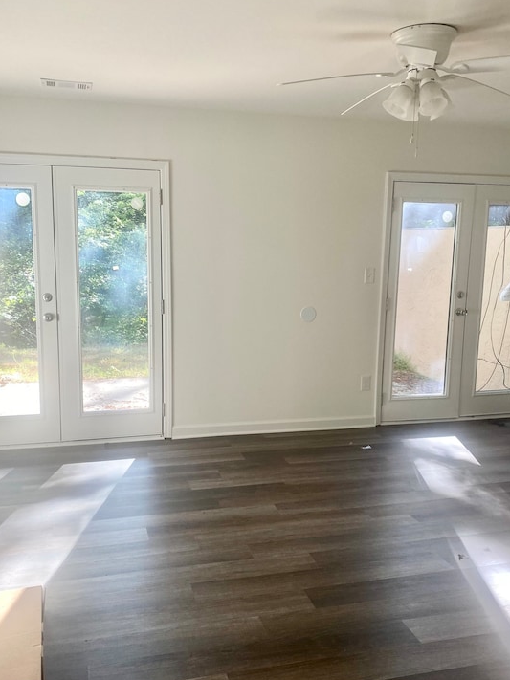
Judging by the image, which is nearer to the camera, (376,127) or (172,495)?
(172,495)

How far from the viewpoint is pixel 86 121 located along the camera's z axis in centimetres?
417

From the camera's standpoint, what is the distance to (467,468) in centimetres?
410

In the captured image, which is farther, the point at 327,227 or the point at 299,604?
the point at 327,227

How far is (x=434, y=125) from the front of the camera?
4.85m

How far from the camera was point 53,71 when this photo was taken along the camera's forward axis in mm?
3473

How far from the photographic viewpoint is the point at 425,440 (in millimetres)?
4724

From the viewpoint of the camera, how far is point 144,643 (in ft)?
7.12

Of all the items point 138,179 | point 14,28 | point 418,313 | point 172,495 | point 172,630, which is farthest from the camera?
point 418,313

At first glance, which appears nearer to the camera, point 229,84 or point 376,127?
point 229,84

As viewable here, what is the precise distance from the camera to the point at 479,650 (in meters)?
2.19

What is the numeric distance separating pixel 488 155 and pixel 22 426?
4493mm

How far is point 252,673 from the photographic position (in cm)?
203

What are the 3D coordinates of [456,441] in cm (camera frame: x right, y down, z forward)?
(166, 84, 472)

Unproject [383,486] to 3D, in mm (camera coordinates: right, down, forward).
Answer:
(841, 962, 3749)

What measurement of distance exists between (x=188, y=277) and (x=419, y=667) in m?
3.17

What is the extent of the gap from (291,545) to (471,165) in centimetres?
370

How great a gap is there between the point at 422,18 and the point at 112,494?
10.1 ft

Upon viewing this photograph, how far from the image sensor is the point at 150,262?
441 centimetres

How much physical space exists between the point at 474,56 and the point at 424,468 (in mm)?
2641

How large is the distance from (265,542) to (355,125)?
11.2 ft

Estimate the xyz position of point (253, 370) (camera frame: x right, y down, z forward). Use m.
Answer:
(-0.02, 0.26, 4.75)

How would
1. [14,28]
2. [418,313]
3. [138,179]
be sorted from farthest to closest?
1. [418,313]
2. [138,179]
3. [14,28]
